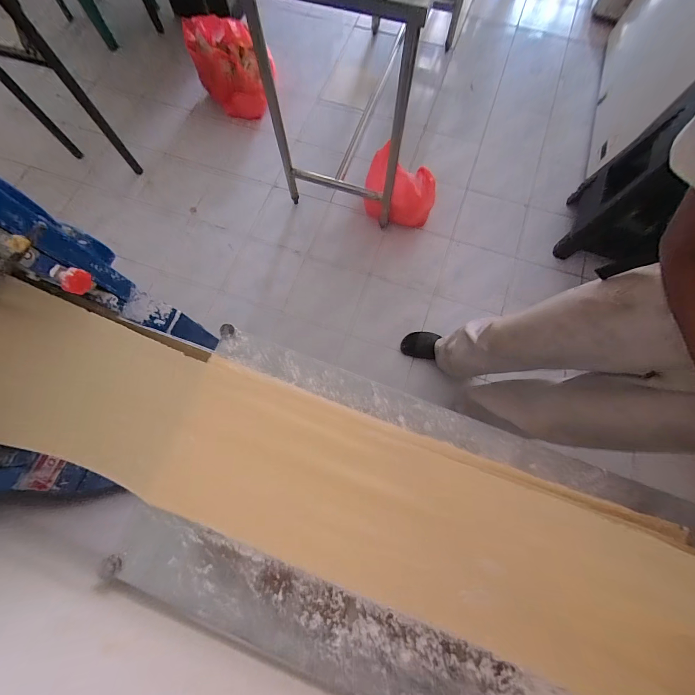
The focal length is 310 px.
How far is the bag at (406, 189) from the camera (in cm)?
130.9
